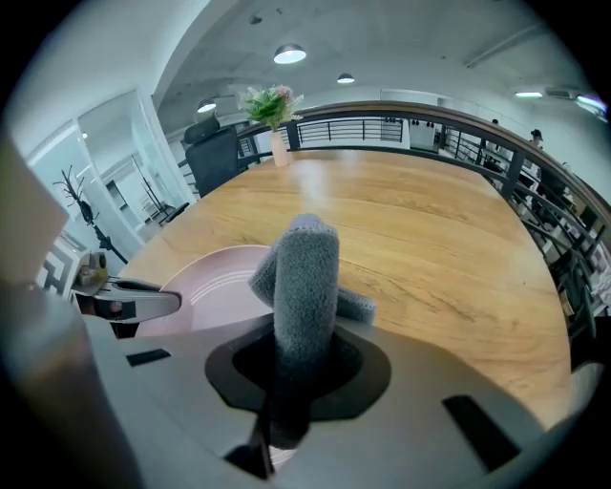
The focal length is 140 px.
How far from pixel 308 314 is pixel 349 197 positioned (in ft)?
0.882

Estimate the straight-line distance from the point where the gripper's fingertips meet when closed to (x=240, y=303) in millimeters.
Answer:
87

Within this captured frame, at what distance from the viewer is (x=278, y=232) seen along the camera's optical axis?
237 millimetres

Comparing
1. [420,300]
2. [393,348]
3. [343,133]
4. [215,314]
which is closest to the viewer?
[393,348]

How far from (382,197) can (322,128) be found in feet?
19.987

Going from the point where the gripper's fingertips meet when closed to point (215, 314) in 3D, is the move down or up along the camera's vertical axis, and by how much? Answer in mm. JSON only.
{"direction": "down", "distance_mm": 36}

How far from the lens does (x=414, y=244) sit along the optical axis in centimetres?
17.5

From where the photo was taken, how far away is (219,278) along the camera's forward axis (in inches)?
6.82

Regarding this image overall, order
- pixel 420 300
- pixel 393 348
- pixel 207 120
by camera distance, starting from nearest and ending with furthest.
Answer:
pixel 393 348 → pixel 420 300 → pixel 207 120

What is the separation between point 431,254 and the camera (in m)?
0.158

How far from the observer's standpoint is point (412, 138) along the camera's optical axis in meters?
3.540

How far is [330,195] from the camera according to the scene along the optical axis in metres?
0.302

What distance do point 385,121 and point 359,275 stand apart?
19.822 feet

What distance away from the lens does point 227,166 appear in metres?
0.926

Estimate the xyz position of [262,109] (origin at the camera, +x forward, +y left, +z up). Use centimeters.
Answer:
(34.1, 13.5, 40.6)

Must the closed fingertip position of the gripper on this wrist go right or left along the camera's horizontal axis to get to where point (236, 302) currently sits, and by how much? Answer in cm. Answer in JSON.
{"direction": "left", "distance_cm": 7.6}

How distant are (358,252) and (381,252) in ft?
0.101

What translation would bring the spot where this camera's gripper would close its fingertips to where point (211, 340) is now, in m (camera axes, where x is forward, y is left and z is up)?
(-0.053, 0.038, 0.005)

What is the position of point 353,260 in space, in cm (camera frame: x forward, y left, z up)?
(17.6, -6.0, -2.5)

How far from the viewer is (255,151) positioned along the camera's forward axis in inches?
196.16

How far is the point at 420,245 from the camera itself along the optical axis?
172mm

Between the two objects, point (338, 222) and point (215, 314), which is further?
point (338, 222)

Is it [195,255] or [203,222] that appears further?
[203,222]

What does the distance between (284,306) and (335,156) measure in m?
0.618

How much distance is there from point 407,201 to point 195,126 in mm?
1362

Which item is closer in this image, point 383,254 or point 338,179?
point 383,254

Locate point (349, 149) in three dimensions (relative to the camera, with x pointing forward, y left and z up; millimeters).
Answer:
(607, -211, 439)
